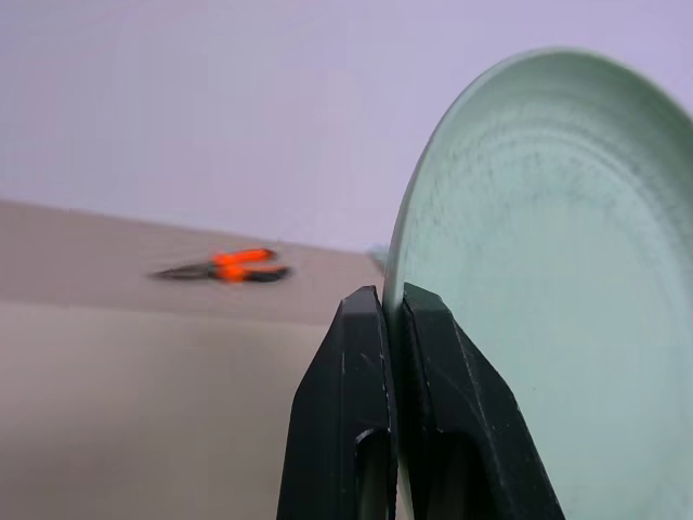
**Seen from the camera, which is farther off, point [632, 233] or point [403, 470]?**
point [632, 233]

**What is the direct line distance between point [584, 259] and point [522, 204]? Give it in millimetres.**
35 millimetres

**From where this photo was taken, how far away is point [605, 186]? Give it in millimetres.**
168 millimetres

